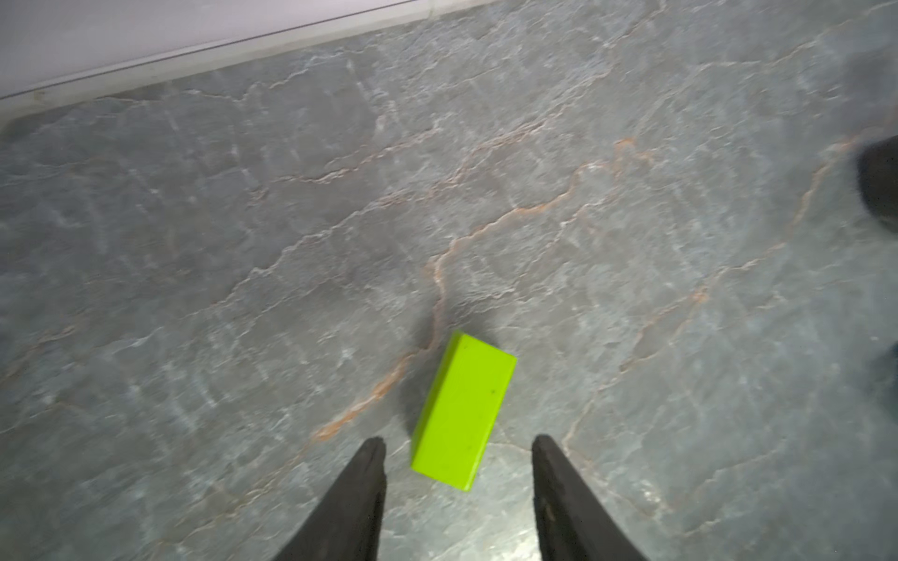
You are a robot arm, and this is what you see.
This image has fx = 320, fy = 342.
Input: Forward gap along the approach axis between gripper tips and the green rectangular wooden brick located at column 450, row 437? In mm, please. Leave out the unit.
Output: 34
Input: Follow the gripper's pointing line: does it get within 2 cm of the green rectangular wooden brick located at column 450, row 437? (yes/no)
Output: No
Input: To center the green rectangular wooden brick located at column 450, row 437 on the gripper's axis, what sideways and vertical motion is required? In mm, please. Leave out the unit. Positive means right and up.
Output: -1, -37
